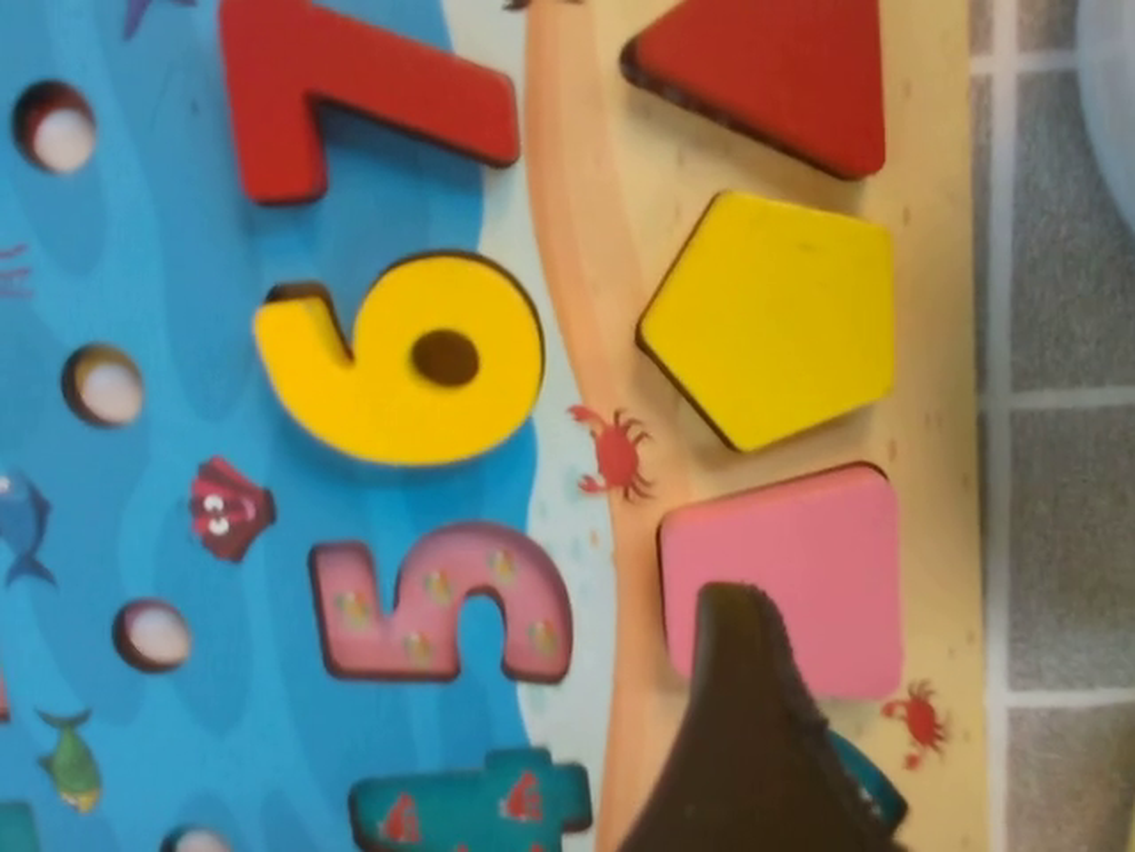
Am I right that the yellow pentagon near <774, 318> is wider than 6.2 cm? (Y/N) N.
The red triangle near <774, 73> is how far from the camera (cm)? Approx. 14.1 cm.
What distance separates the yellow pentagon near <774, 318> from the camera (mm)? Approx. 147 mm.
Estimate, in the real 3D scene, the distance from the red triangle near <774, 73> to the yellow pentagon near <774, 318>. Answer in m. Approx. 0.032 m.
